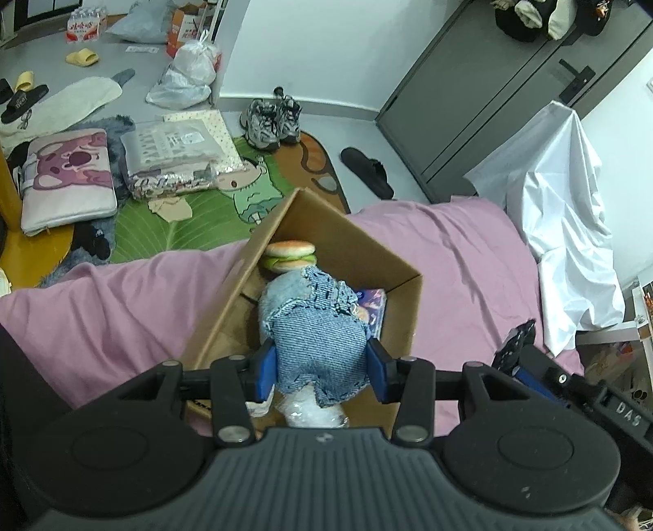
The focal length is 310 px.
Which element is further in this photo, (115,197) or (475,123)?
(475,123)

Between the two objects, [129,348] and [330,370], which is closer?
[330,370]

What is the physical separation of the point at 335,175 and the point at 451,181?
20.94 inches

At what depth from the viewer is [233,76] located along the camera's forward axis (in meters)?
0.916

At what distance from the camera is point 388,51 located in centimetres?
104.8

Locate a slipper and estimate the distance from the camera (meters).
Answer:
(367, 171), 1.129 meters

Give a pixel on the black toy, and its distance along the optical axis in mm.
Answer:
[519,337], 163 mm

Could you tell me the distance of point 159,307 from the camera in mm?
238

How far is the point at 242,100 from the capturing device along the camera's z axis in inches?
39.94

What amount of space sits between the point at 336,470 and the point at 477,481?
0.091 feet

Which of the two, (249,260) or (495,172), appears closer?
(249,260)

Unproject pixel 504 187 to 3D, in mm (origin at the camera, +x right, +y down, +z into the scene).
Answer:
(490, -230, 692)

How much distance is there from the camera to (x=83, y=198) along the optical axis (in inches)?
22.01

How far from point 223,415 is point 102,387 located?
0.198 meters

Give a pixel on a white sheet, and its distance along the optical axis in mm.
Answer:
[563,212], 637 mm

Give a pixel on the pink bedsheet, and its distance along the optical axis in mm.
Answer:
(460, 253), 451 mm

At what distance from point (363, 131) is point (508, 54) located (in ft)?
2.652

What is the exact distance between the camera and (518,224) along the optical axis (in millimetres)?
615

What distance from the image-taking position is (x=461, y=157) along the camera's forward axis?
114.5 centimetres

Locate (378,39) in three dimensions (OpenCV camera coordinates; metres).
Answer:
(0.231, -0.969, 0.974)

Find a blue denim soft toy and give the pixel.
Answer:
[316, 330]

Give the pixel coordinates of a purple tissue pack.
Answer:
(374, 304)

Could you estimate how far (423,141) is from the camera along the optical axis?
1283mm
